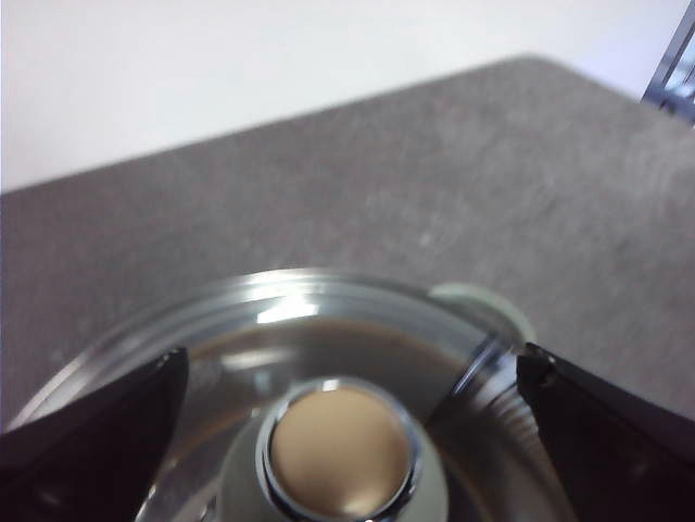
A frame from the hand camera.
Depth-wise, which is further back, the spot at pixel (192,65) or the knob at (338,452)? spot at pixel (192,65)
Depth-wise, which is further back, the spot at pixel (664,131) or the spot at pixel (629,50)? spot at pixel (629,50)
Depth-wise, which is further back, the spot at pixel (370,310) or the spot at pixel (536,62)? spot at pixel (536,62)
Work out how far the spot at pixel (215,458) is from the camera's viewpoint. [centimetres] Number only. 24.4
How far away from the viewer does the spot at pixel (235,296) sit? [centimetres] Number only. 25.5
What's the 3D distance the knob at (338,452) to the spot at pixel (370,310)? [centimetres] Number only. 12.3
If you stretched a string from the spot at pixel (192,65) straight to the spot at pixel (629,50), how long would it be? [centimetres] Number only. 107.0
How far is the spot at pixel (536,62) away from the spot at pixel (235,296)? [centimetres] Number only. 81.9
